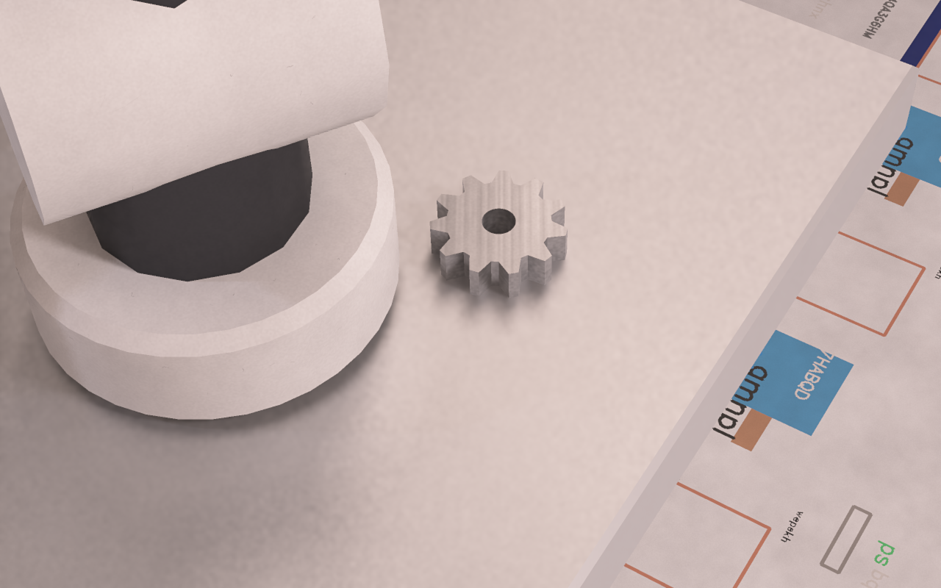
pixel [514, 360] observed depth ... 47 cm
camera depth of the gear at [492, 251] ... 48 cm
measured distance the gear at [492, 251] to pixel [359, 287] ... 5 cm
